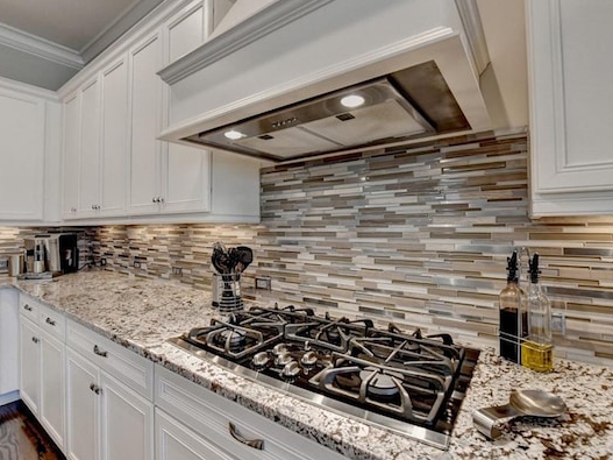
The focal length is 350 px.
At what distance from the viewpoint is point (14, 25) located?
286cm

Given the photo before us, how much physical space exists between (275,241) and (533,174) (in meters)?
1.28

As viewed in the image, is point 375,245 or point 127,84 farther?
point 127,84

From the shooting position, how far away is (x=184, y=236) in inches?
93.7

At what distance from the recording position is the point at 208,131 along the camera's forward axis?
1.33 meters

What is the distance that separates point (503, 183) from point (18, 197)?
3.41 metres

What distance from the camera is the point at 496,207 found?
1.11 m

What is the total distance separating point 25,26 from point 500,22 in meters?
3.49

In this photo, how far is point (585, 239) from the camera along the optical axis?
3.14 feet

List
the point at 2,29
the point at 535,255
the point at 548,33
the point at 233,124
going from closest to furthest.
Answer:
the point at 548,33 → the point at 535,255 → the point at 233,124 → the point at 2,29

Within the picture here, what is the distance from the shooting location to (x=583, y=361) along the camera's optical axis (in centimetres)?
97

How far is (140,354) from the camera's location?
1.28m

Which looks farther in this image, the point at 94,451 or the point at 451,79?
the point at 94,451

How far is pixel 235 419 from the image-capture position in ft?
3.05

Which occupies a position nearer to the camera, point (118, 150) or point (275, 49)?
point (275, 49)

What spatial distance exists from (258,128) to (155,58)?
1114 mm

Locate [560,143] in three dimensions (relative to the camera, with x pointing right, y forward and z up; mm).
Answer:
(560, 727, 190)

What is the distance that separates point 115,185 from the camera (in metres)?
2.31

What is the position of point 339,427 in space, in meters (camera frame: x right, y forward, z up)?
(0.07, 0.71, -0.41)

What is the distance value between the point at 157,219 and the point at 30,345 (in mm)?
1292

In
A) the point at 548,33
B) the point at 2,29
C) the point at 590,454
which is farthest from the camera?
the point at 2,29

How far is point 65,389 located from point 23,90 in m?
2.39

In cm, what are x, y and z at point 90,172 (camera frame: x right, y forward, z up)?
(-156, 262, 42)
